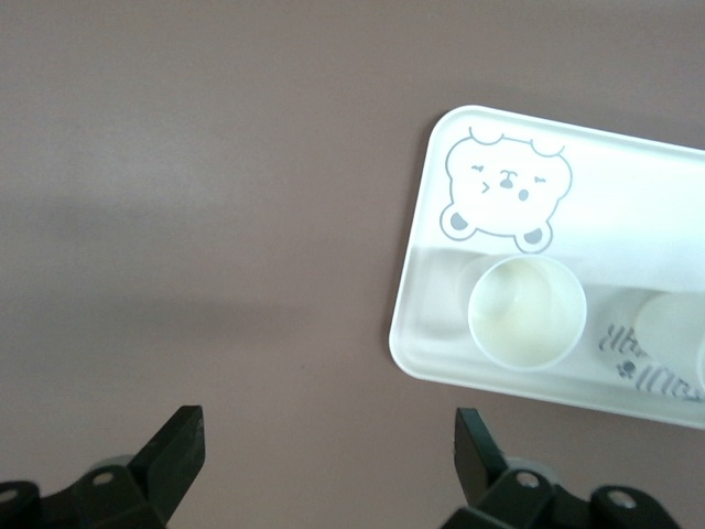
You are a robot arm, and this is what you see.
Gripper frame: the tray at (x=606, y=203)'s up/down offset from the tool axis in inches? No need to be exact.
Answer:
Up 4 in
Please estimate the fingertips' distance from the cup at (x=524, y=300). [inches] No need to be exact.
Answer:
Roughly 10 in
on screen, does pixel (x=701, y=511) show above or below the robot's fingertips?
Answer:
Below
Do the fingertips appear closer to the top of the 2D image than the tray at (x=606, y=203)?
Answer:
No
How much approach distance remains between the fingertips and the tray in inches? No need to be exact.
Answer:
Roughly 7 in
